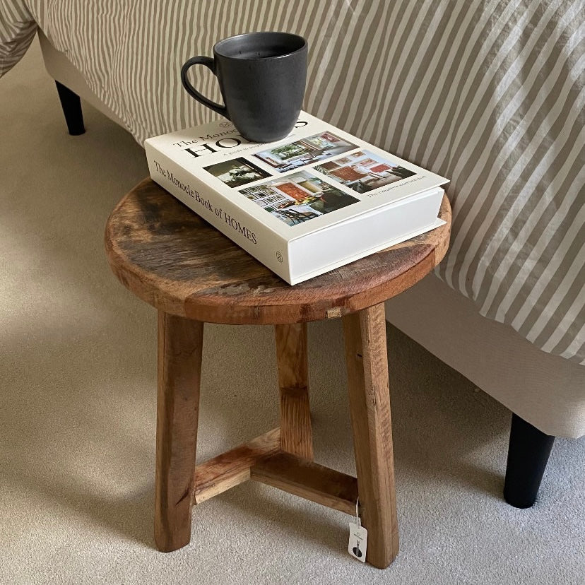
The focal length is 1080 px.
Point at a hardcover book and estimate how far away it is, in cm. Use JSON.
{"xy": [297, 193], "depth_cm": 109.6}
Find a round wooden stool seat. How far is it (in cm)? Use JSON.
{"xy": [238, 278], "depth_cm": 106.3}
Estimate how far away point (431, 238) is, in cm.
110.0
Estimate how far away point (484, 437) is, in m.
1.498
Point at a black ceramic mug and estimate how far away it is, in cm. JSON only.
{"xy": [257, 83], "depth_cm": 113.5}
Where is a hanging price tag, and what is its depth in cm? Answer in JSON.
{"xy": [357, 538], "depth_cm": 131.5}
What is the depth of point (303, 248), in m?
1.031
